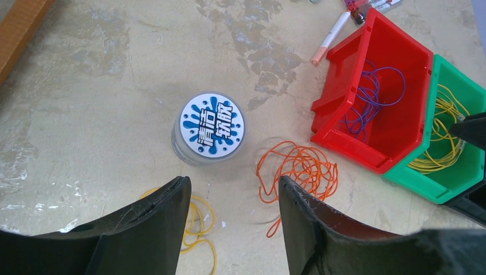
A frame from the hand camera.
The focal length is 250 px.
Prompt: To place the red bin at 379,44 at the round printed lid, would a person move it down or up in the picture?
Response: down

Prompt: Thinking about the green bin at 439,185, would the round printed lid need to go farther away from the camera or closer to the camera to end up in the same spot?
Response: farther

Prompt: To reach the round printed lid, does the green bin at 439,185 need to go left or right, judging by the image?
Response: left

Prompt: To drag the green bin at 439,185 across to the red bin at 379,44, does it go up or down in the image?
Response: up

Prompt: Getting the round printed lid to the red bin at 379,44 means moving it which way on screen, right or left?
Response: right

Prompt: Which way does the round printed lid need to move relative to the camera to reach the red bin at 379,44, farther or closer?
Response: farther

